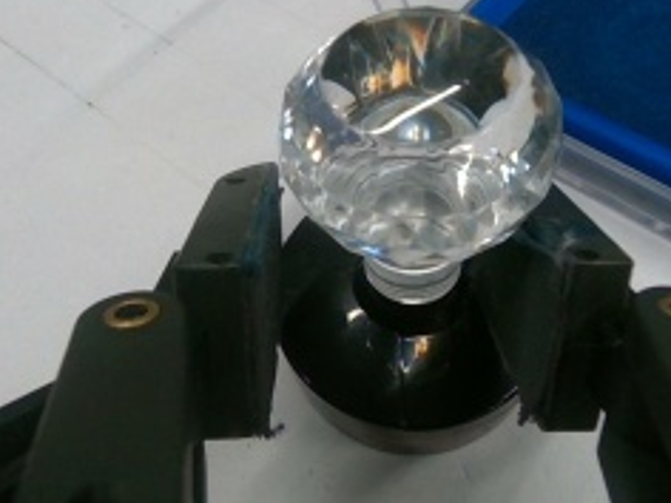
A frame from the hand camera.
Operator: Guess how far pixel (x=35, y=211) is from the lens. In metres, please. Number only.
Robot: 0.158
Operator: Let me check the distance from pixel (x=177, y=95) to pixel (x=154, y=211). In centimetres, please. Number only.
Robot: 3.9
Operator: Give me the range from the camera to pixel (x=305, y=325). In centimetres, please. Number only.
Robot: 10.0
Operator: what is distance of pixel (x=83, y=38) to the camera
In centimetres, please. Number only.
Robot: 18.9
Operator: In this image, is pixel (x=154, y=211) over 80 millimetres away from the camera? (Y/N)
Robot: Y.
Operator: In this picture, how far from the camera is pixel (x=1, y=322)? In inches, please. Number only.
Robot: 5.6
